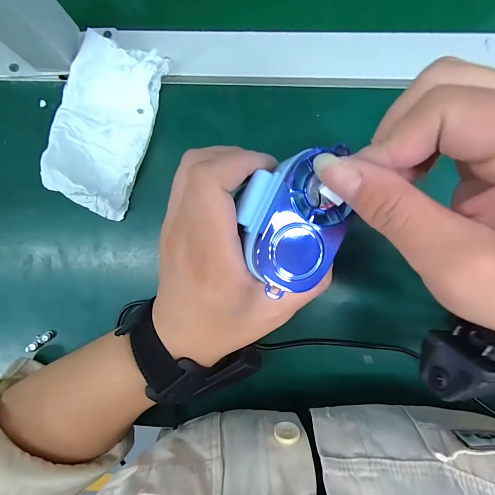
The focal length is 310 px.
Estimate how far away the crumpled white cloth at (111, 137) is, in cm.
25.5
